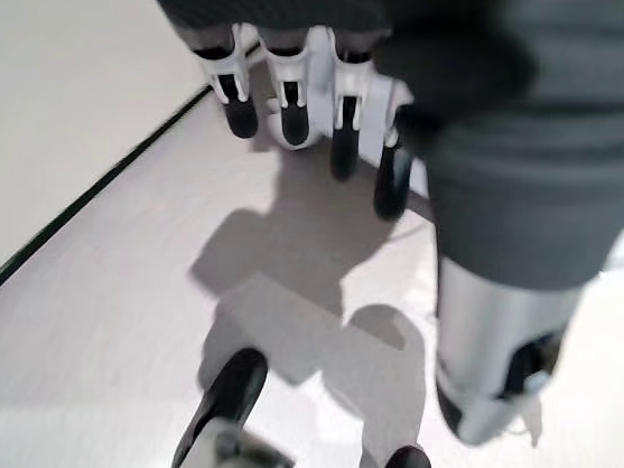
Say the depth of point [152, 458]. It's about 18.6 inches away.
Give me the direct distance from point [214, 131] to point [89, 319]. Straight line: 14.6 inches.
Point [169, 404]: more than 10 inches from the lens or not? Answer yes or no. Yes
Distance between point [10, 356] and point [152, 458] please They're about 9.5 inches apart.
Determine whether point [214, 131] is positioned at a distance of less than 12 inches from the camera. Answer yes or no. No
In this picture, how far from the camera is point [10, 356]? Depth: 18.9 inches.
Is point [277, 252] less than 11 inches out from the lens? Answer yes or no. No
